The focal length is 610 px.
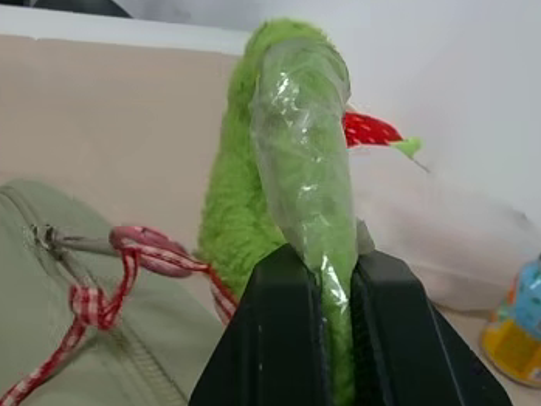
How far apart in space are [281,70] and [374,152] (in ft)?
1.430

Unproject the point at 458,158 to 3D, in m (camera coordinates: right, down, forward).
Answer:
(0.209, -0.049, 0.681)

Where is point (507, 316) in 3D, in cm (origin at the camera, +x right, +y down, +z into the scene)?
(17.3, 8.3, 44.7)

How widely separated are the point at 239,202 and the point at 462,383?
0.057 meters

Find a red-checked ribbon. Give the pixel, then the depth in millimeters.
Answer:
(70, 341), 159 millimeters

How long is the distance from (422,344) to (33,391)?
0.363 feet

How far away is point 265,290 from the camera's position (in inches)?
2.99

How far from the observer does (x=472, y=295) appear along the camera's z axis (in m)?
0.482

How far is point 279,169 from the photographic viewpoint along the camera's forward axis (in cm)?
9.8

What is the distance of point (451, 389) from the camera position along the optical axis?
0.066m

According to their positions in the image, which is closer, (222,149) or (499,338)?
(222,149)

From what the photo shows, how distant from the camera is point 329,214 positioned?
91mm

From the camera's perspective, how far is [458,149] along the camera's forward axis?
0.681 metres

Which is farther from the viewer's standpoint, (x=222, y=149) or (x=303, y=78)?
(x=222, y=149)

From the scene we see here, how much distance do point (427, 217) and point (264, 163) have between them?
1.239 ft

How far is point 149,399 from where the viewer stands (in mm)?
152

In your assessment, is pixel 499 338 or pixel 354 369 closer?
pixel 354 369

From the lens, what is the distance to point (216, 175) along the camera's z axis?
5.02 inches
